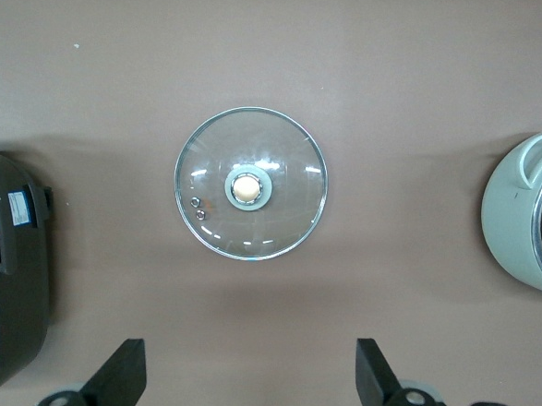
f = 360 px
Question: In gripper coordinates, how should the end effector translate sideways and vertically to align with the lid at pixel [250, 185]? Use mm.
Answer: 24mm left, 69mm up.

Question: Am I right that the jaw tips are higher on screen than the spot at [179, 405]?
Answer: Yes.

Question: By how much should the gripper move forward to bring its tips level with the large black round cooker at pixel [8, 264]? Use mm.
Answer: 290mm.

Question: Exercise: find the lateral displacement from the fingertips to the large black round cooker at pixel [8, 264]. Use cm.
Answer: 33.2cm left.

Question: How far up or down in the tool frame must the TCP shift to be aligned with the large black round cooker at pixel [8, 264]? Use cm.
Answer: 3.1cm down.

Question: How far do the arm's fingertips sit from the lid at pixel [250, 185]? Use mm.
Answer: 357mm.

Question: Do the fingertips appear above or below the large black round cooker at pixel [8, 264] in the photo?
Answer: Below.

